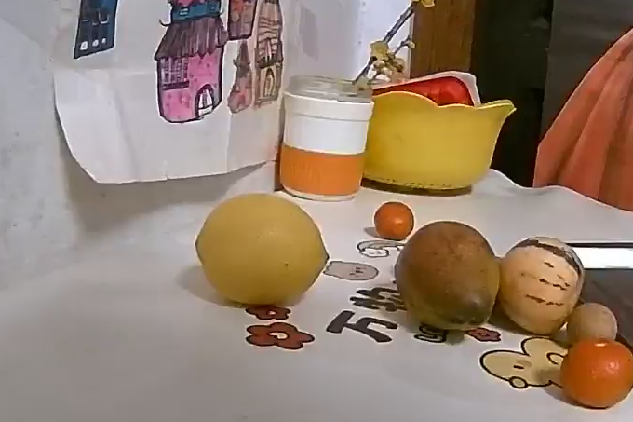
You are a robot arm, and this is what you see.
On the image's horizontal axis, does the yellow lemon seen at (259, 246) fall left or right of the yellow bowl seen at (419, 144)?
Left
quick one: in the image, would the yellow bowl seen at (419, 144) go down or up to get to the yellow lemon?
Down
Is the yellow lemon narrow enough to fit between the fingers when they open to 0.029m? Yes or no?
No
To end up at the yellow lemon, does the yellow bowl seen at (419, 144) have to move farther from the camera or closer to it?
Closer
